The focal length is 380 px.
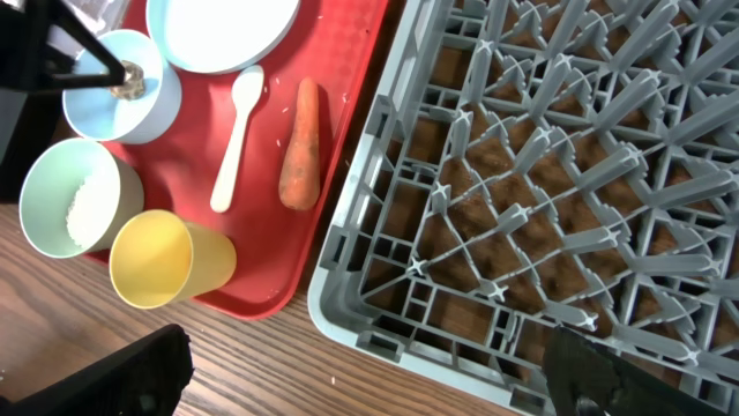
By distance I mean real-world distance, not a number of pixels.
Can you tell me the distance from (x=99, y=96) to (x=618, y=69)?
508mm

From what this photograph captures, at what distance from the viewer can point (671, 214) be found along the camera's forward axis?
291 mm

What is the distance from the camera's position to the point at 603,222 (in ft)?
0.986

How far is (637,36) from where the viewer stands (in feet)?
0.892

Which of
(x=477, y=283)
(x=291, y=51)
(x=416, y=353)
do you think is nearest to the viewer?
(x=416, y=353)

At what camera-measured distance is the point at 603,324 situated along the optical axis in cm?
28.7

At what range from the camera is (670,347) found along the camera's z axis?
0.715 ft

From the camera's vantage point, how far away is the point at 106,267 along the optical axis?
1.300ft

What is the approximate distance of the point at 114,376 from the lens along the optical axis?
0.068 m

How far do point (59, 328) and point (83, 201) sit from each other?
0.138 m

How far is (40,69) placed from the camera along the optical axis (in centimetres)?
23.7

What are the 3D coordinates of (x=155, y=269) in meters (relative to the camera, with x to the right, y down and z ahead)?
(-0.181, 0.054, 0.321)

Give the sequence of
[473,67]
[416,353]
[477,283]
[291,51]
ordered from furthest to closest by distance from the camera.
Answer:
[291,51], [477,283], [473,67], [416,353]

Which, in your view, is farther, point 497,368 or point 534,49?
point 534,49

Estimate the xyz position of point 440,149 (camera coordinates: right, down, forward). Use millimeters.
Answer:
(68, -52, 341)

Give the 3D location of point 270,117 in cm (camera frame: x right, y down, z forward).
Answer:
(-9.7, -9.1, 38.2)

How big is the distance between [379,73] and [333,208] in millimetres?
139

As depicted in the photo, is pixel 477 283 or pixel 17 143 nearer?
pixel 477 283

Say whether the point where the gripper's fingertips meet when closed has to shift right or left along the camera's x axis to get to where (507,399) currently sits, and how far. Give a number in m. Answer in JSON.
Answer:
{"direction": "right", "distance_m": 0.081}

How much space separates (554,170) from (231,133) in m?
0.313

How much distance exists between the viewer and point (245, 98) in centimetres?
38.5

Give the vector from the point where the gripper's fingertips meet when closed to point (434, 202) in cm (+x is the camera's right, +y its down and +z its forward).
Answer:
(5.1, -3.8, 18.4)

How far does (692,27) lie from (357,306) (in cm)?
35.7

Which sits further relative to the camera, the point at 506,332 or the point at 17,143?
the point at 17,143

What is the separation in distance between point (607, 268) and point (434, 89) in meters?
0.209

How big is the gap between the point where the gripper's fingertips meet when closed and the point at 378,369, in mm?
254

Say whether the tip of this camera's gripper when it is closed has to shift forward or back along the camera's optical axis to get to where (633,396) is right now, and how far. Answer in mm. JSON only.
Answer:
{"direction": "back", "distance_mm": 30}
